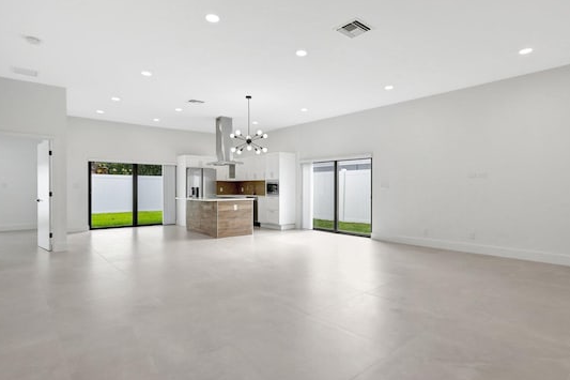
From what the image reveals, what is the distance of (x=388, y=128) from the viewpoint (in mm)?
7253

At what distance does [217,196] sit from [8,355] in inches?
343

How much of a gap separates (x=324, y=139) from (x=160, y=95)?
438 cm

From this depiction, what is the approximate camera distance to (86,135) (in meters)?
8.99

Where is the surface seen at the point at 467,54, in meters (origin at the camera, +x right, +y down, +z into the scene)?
(2.70, -2.00, 4.46)

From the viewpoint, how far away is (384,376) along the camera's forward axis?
200 centimetres

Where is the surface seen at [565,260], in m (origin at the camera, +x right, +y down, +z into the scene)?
(4.54, 1.14, 4.84)

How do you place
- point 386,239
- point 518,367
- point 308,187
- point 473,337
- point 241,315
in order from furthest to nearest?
point 308,187 → point 386,239 → point 241,315 → point 473,337 → point 518,367

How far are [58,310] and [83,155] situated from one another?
7.13 metres

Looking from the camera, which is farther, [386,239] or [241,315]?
[386,239]

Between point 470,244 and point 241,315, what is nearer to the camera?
point 241,315

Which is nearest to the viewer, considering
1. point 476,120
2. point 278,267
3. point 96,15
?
point 96,15

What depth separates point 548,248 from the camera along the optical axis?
16.4ft

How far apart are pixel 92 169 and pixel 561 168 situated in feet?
36.7

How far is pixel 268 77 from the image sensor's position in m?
5.50

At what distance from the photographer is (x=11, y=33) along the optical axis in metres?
4.11

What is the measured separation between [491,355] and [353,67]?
14.1 feet

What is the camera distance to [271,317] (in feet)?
9.64

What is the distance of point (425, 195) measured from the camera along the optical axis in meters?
6.60

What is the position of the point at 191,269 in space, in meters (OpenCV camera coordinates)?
(-1.40, 1.20, 4.71)

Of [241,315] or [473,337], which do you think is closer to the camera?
[473,337]

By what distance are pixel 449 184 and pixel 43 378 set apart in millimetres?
6615

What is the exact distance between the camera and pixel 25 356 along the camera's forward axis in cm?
229
